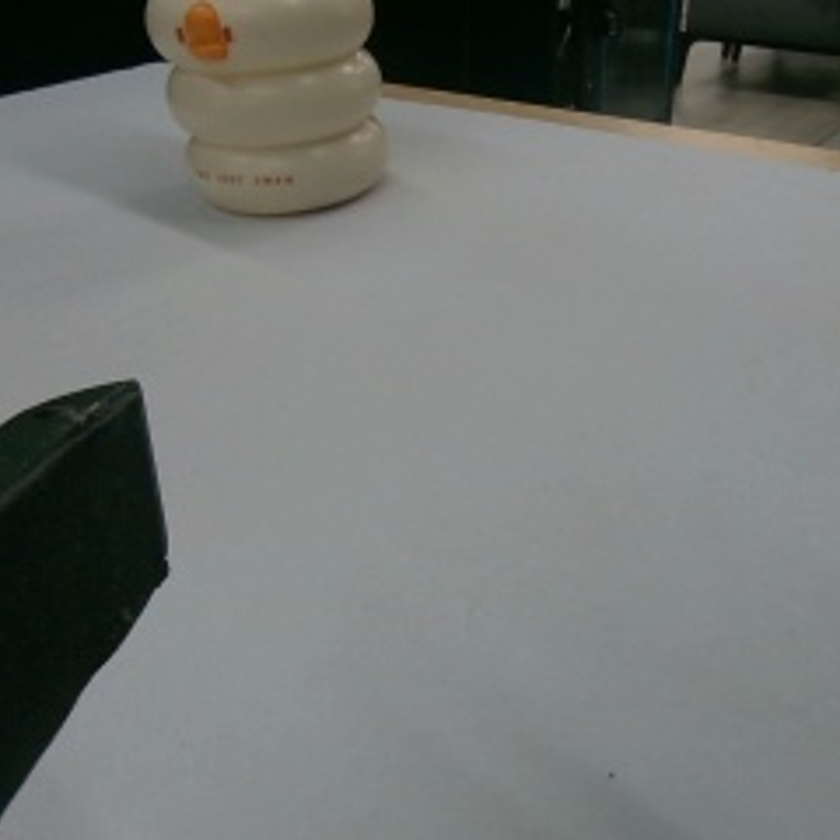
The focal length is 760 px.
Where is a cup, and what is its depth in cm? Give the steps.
Position in the image: (271, 110)
Edge pixels: (169, 108), (376, 108)
Apparent size = 376 - 169 = 207 px
True size ≈ 9.6 cm
Depth = focal length * true size / apparent size = 760 * 9.6 / 207 = 35.2 cm
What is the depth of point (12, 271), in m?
0.336
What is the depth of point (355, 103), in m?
0.358
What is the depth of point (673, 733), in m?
0.146
